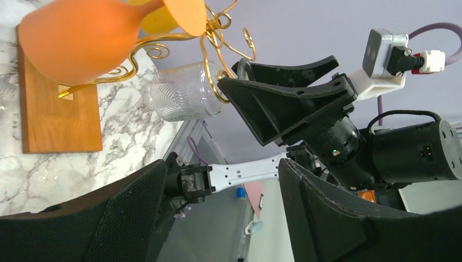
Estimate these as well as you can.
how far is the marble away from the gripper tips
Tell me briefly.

37.9 centimetres.

